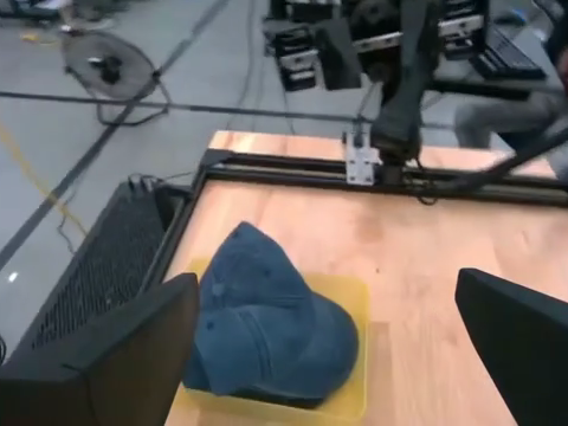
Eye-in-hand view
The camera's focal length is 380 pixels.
**Question:** what is distance of pixel 137,269 to the camera
In cm, please. A rough figure will do. Return JSON.
**Answer:** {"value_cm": 96}

**Question:** What depth does the camera see pixel 223,408 at? In cm, please. A rough figure will do. Return JSON.
**Answer:** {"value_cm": 45}

**Question:** Check: pixel 104,163 nearer than 360 centimeters to camera? Return JSON.
**Answer:** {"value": true}

**Question:** From the camera, how far is pixel 72,157? In cm, please. A rough figure will do. Return JSON.
**Answer:** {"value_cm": 243}

**Question:** Of the two, pixel 527,95 and pixel 4,212, which one is farther back? Return JSON.
**Answer:** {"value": "pixel 4,212"}

**Question:** What's the depth of pixel 174,299 in this frame? In cm, please. A rough figure will do. Return JSON.
**Answer:** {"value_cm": 9}

**Question:** Find the real distance, not the image one, between pixel 4,212 and pixel 223,408. In cm, please. A rough figure will do. Return JSON.
**Answer:** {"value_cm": 215}

